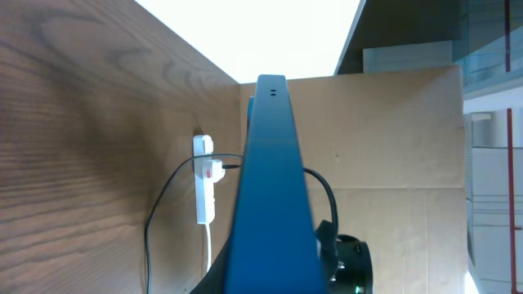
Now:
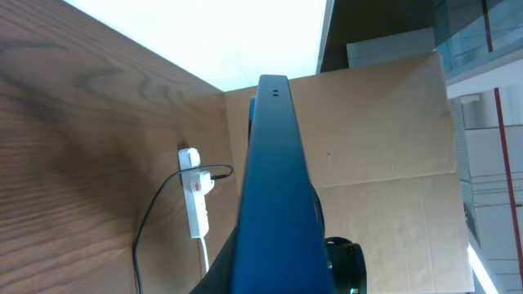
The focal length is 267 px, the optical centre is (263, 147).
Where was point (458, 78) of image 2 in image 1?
[472, 95]
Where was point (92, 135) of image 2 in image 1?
[118, 112]
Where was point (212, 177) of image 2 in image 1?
[223, 166]
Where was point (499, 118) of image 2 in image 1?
[509, 139]
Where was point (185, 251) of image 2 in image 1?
[191, 235]
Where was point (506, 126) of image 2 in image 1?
[514, 148]
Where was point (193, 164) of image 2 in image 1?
[206, 151]
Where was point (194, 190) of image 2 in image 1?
[204, 177]
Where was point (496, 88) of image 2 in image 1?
[509, 108]
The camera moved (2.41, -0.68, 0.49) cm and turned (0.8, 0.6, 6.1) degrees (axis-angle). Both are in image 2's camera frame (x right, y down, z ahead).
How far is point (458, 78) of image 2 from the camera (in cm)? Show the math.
Same point in image 1: (472, 95)
Lens distortion: small
With the camera's turn undone = (472, 95) rotated by (-0.8, -0.6, -6.1) degrees = (460, 78)
Parallax in x = 460 − 458 = 2 px, too small to triangulate
Depth by eye ≈ 258.7 cm
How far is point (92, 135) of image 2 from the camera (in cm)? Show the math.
Same point in image 1: (118, 112)
Lens distortion: small
With the camera's turn undone = (118, 112) rotated by (-0.8, -0.6, -6.1) degrees = (112, 131)
Parallax in x = 112 − 92 = 20 px
Pixels from centre = 112 − 263 = -151 px
Depth = (focal length × move right − pixels from centre × move ahead) ÷ parallax = (267 × 2.41 − (-151) × 0.49) ÷ 20 = (643.47 − (-73.99)) ÷ 20 = 717.46 ÷ 20 = 35.9 cm
